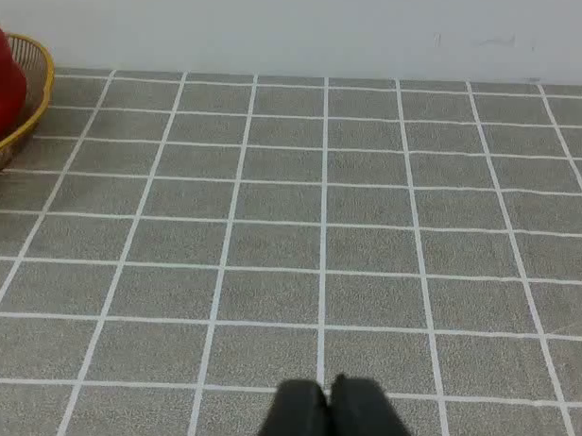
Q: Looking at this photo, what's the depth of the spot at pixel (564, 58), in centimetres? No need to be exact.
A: 59 centimetres
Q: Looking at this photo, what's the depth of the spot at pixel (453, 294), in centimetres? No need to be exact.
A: 40 centimetres
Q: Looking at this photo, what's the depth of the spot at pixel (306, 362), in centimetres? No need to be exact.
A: 36 centimetres
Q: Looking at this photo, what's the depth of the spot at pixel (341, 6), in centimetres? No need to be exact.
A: 58 centimetres
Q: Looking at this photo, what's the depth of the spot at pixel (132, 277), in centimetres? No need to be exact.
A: 41 centimetres
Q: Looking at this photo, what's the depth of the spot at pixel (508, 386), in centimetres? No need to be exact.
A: 35 centimetres
